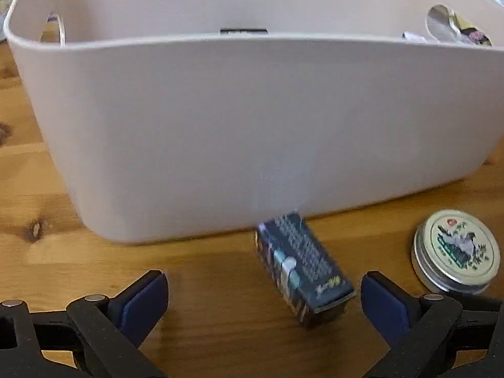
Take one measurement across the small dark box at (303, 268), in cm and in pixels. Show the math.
Actual span ≈ 5.4 cm
Edges: (271, 219), (334, 316)
Apparent span = sqrt((334 - 271)^2 + (316 - 219)^2) = 116 px
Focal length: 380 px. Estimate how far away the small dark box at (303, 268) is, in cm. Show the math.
Distance = focal length * actual span / apparent span = 380 * 5.4 / 116 = 17.7 cm
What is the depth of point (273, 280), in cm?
18.2
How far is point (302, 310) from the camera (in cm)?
16.0
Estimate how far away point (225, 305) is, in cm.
17.3
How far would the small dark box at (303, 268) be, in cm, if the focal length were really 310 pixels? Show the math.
Distance = focal length * actual span / apparent span = 310 * 5.4 / 116 = 14.4 cm
